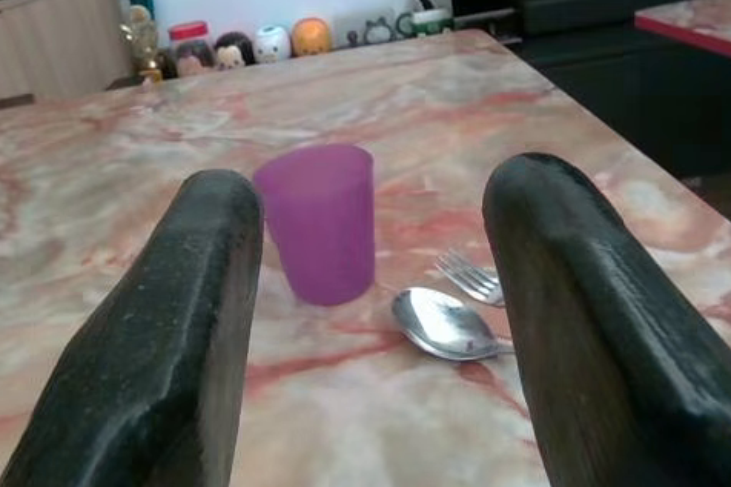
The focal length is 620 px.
Edge to edge, how wide is the spoon? (in millimetres) Use a full sentence. The spoon measures 33 mm across.
